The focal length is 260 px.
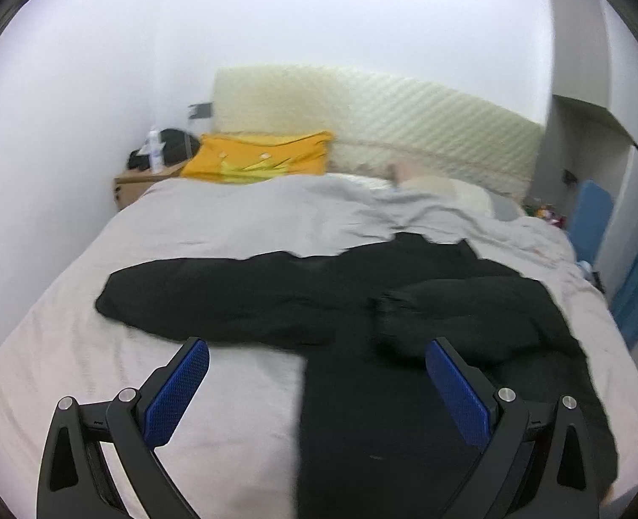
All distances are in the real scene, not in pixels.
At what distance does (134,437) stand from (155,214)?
0.793m

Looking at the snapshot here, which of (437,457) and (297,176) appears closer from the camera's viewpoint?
(437,457)

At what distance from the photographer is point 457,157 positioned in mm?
1082

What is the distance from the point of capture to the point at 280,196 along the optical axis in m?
0.701

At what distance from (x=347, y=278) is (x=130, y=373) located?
40.0 cm

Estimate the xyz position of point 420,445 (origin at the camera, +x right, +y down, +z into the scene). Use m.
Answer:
(0.113, 0.205, 0.218)

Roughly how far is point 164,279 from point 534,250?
108.4 centimetres

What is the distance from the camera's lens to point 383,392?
288 mm

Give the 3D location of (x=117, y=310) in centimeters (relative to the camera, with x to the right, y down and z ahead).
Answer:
(-35.6, 8.9, 35.3)

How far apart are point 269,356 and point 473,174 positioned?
128.1cm

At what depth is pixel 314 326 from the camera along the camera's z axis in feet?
1.164

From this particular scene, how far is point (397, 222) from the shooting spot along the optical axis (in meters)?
0.718

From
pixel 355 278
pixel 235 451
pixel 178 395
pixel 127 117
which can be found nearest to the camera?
pixel 178 395

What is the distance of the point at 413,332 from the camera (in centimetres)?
30.5

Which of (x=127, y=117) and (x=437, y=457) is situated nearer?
(x=437, y=457)

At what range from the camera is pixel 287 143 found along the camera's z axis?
3.469 ft

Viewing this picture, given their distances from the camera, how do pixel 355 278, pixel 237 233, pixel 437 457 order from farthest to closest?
pixel 237 233 > pixel 355 278 > pixel 437 457

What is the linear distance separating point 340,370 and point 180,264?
0.332 m

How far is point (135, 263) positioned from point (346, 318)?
0.496 m

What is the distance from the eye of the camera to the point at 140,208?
69.8 cm

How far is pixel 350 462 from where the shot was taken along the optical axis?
214mm

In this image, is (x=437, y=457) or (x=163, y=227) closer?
(x=437, y=457)

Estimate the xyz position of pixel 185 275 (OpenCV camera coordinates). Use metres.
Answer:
(-0.223, 0.026, 0.396)
